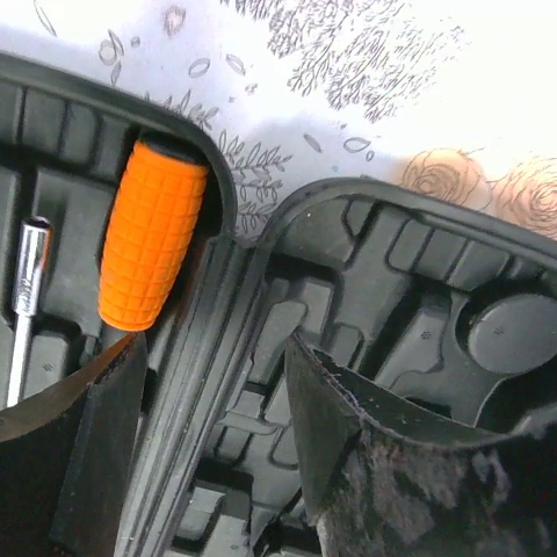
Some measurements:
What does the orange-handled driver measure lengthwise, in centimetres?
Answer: approximately 6.3 centimetres
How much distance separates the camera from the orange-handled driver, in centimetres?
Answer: approximately 13.2 centimetres
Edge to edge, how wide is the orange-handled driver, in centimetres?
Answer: approximately 2.6 centimetres
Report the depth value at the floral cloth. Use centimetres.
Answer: approximately 15.1 centimetres
